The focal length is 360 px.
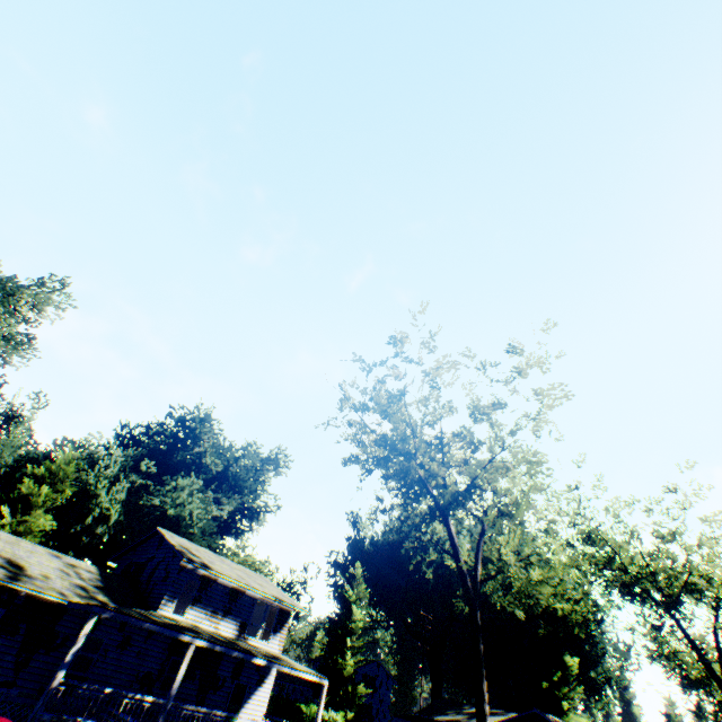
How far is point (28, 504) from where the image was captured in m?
30.1

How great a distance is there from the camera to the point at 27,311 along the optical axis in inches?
1580

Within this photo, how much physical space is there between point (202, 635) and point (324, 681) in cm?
906

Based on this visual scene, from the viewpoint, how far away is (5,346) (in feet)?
131

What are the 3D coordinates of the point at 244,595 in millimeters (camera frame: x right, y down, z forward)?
(-8238, 16515, 25469)

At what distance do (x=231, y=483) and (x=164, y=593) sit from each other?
24.5 meters

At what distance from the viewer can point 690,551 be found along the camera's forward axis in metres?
34.3

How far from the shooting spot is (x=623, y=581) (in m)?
35.3

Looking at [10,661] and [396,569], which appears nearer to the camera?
[10,661]

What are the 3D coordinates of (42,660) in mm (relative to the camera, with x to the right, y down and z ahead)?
(-15132, 14221, 17141)

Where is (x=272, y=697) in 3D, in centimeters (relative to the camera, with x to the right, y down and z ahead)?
(-1069, 4066, 4359)

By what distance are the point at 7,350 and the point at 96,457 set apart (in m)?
15.3

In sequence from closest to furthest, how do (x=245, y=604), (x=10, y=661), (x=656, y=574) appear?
(x=10, y=661) < (x=245, y=604) < (x=656, y=574)

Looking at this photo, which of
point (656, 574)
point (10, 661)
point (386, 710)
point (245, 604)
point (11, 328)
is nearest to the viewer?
point (10, 661)

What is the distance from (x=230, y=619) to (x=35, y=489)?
2102 cm

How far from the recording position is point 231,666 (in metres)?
23.4

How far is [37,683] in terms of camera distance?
16.8 m

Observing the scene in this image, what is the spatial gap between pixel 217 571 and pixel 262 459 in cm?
2568

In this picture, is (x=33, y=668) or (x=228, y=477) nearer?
(x=33, y=668)

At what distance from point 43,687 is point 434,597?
55.0 meters

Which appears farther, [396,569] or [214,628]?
[396,569]

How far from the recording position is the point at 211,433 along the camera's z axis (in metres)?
46.1

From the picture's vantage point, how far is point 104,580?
875 inches
